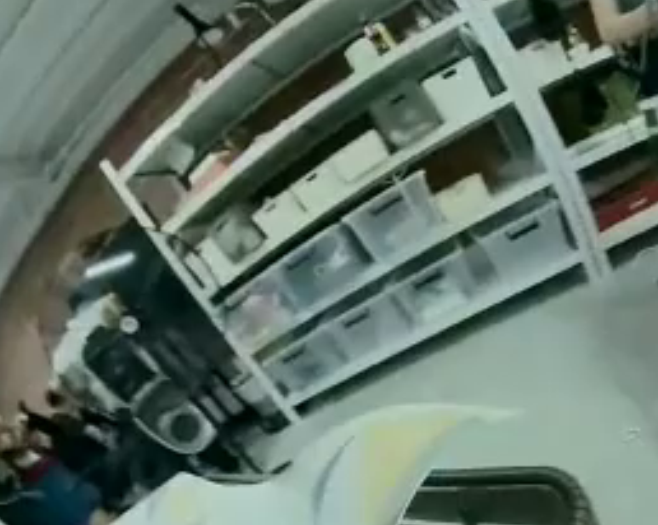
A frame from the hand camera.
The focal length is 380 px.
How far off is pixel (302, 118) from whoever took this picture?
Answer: about 76 inches
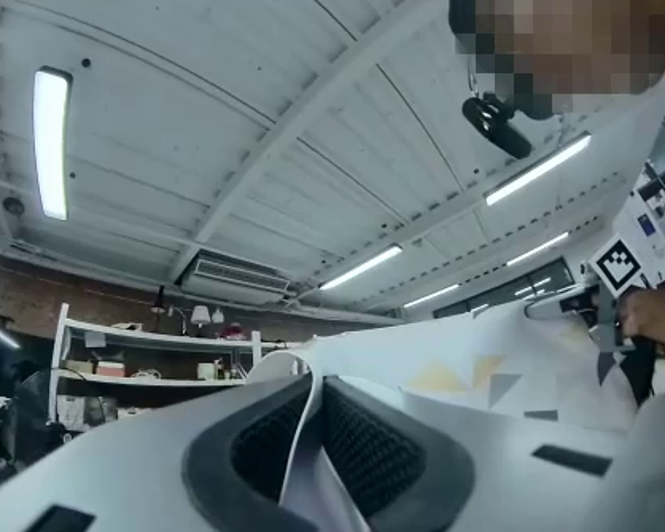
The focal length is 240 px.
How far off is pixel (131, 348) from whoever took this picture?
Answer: about 82 inches
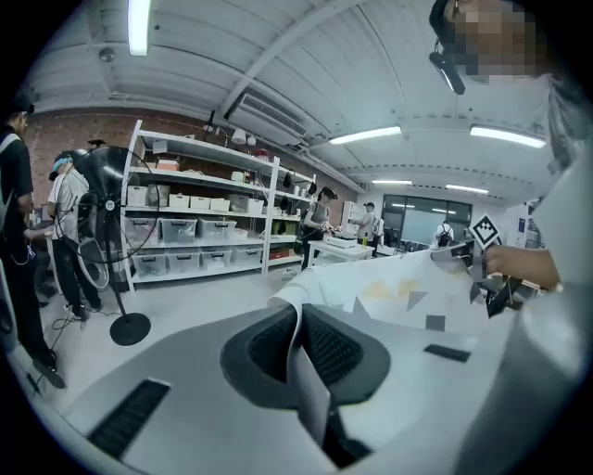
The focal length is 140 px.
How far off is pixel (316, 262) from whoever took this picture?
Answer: about 65 inches
